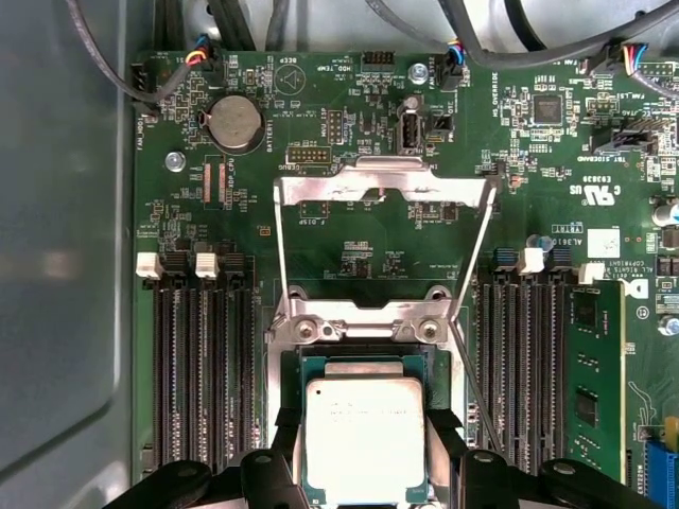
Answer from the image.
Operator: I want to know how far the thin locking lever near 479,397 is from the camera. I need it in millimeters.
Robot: Around 162 mm.
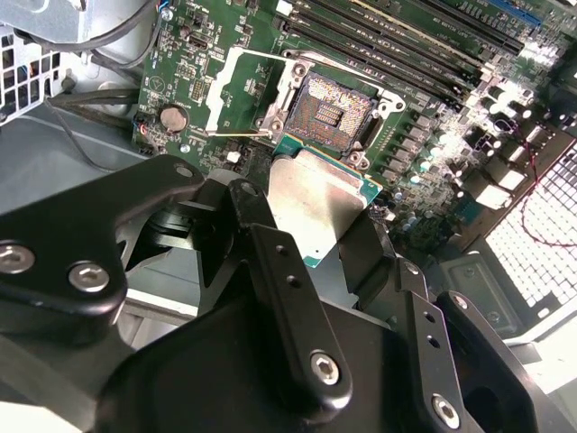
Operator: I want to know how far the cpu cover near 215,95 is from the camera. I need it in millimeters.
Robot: Around 276 mm.
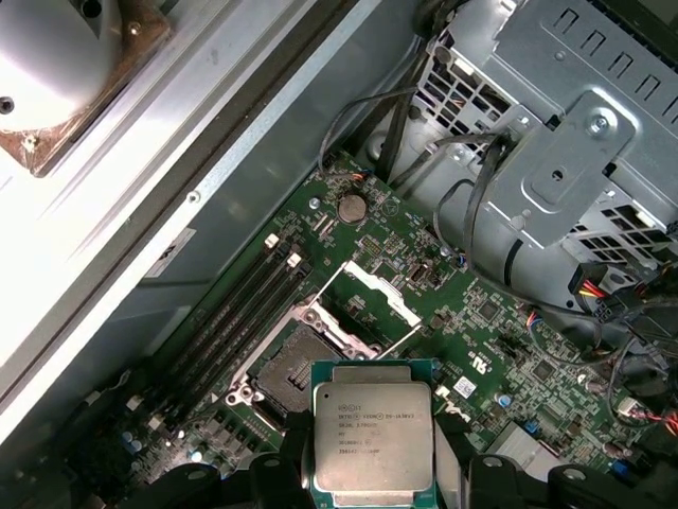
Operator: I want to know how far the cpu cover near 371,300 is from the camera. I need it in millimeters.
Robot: Around 303 mm.
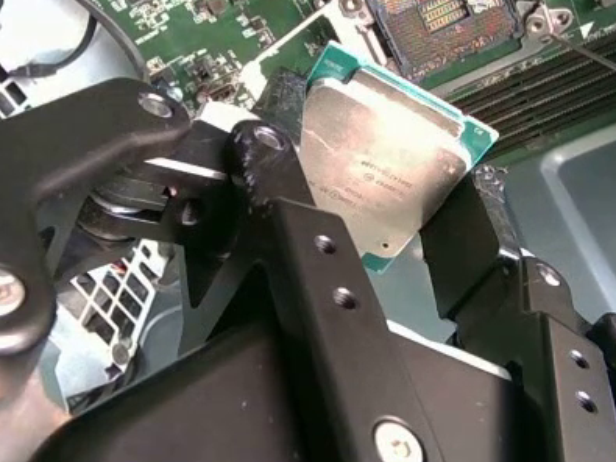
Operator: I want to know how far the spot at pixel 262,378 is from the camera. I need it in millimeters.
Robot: Around 75 mm.
